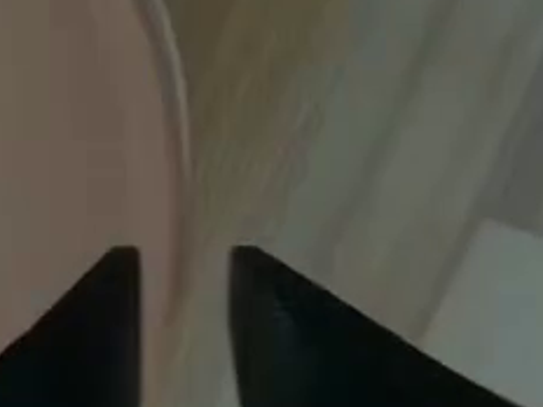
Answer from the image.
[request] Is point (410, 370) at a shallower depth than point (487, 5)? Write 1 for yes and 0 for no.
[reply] 1
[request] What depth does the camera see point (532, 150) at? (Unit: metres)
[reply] 0.182
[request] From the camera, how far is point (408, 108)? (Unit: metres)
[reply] 0.179
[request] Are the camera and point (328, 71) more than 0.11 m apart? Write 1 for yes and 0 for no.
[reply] 1
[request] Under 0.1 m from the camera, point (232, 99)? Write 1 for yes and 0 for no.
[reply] 0
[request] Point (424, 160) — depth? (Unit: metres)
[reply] 0.183
